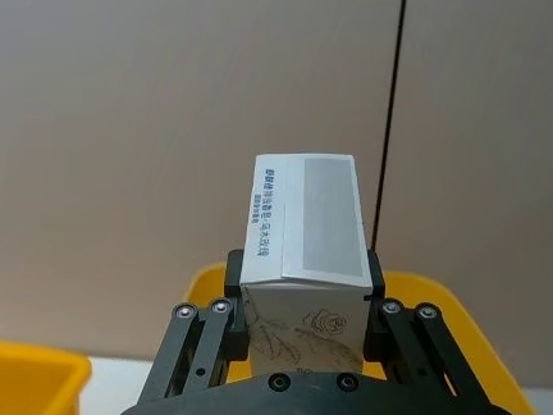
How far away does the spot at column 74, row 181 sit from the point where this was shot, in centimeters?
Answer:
The camera is 42.3 centimeters from the spot at column 74, row 181.
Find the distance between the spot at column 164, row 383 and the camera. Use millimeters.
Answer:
Close to 130 millimeters.
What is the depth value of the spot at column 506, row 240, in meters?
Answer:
0.434 meters or so.
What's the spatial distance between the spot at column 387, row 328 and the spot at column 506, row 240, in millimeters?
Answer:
Somewhere around 330 millimeters.
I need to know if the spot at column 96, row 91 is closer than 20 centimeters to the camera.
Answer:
no
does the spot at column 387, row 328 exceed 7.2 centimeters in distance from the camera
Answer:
yes
